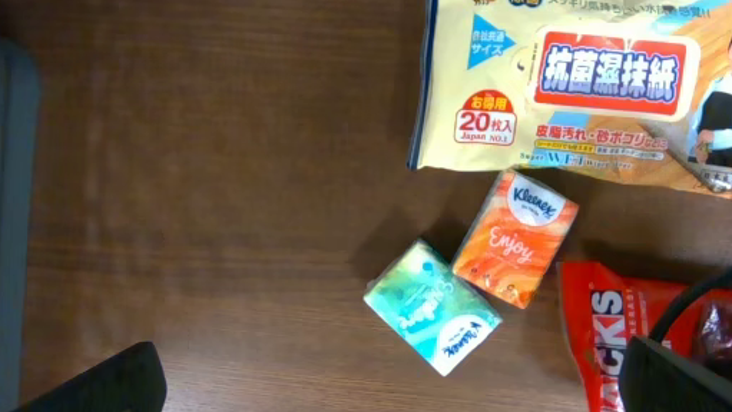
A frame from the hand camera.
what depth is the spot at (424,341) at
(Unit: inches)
Somewhere near 11.6in.

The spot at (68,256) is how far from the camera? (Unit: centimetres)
That's 36.1cm.

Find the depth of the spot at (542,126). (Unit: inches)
11.2in.

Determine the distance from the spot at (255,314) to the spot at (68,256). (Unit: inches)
5.9in

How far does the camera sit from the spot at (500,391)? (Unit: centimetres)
The depth is 31.5cm.

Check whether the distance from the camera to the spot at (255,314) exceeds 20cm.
yes

